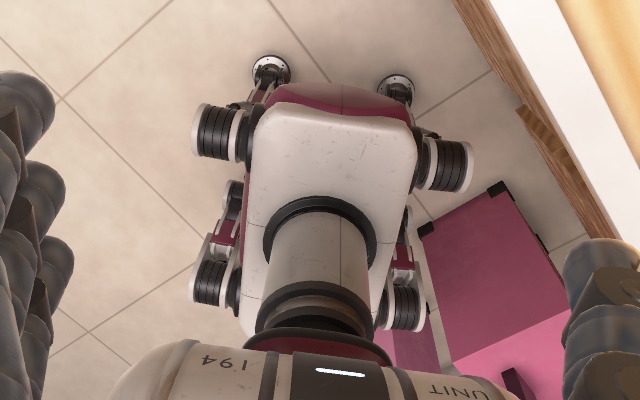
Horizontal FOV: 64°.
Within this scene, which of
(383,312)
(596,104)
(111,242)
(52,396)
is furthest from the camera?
(52,396)

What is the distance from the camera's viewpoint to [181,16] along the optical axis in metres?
1.24

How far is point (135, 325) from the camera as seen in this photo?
175.1cm

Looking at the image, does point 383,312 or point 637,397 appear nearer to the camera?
point 637,397

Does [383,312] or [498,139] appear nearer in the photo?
[383,312]

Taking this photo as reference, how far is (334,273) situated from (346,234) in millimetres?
112

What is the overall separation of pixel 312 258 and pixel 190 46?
795 millimetres

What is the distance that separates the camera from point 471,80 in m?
1.29

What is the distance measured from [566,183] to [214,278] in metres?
0.74

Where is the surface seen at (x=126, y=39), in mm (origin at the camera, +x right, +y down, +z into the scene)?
(-484, -401, 1274)

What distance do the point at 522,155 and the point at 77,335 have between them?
1.57 m

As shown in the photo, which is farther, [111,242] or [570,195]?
[111,242]

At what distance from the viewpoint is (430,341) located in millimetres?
1477

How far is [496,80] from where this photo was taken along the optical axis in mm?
1293

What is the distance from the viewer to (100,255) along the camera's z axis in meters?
1.61

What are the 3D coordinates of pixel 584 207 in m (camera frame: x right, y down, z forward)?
(0.524, 0.015, 1.011)

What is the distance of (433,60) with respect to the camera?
1.27m

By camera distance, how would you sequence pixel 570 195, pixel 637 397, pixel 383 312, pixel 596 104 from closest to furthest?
pixel 637 397
pixel 596 104
pixel 383 312
pixel 570 195

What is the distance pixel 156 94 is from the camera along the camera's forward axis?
1.34 m

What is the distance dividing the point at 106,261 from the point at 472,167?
122.7cm

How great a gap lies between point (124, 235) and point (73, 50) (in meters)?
0.56

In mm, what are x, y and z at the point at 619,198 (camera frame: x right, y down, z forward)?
(273, -1, 465)

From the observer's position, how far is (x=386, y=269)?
91.6cm
